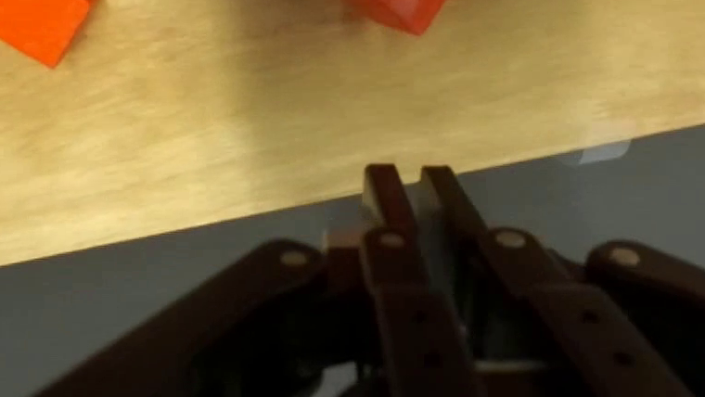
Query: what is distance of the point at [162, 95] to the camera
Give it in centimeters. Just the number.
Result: 24.5
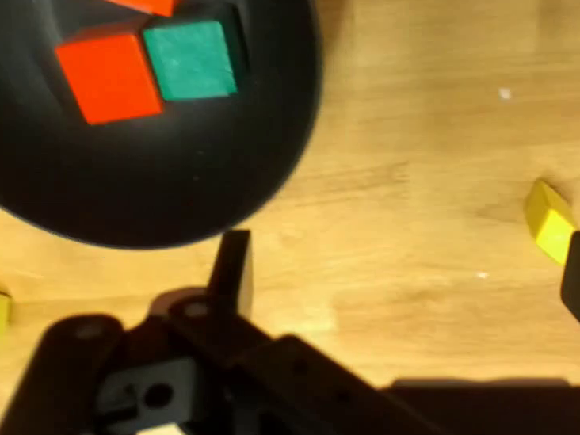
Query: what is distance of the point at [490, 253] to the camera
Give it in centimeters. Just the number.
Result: 31.0
